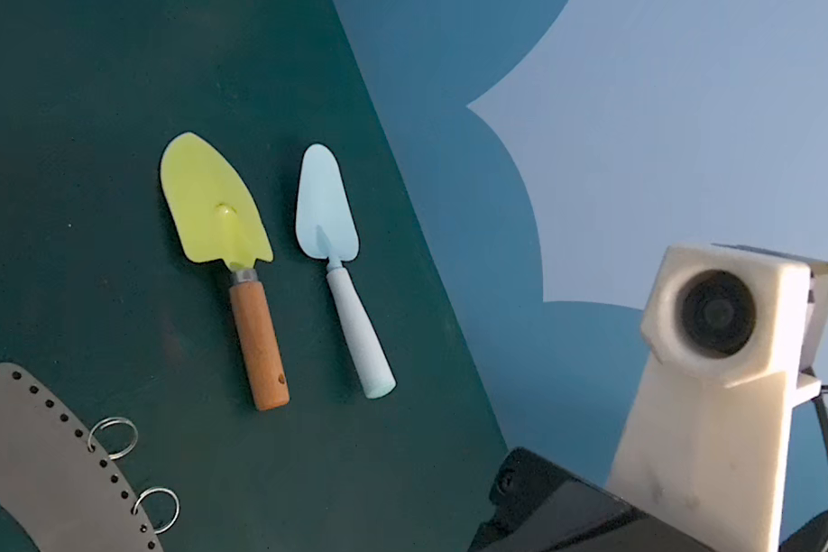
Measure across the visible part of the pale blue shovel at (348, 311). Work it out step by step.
True size: about 18.8 cm
Edges: (304, 154), (373, 397)
Size in pixels = sqrt((373 - 304)^2 + (397 - 154)^2) = 253 px
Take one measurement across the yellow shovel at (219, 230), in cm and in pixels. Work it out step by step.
True size: about 18.8 cm
Edges: (184, 133), (284, 404)
Size in pixels = sqrt((284 - 184)^2 + (404 - 133)^2) = 289 px
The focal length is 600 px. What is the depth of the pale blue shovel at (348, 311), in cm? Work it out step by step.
Depth = focal length * true size / size in pixels = 600 * 18.8 / 253 = 44.6 cm
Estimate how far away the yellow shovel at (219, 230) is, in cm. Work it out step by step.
Depth = focal length * true size / size in pixels = 600 * 18.8 / 289 = 39.0 cm
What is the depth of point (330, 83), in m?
0.576
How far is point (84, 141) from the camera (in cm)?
35.7
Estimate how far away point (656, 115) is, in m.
0.562
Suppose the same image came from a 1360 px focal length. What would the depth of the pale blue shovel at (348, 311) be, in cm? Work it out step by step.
Depth = focal length * true size / size in pixels = 1360 * 18.8 / 253 = 101.1 cm
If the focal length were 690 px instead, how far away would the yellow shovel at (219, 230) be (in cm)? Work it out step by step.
Depth = focal length * true size / size in pixels = 690 * 18.8 / 289 = 44.9 cm
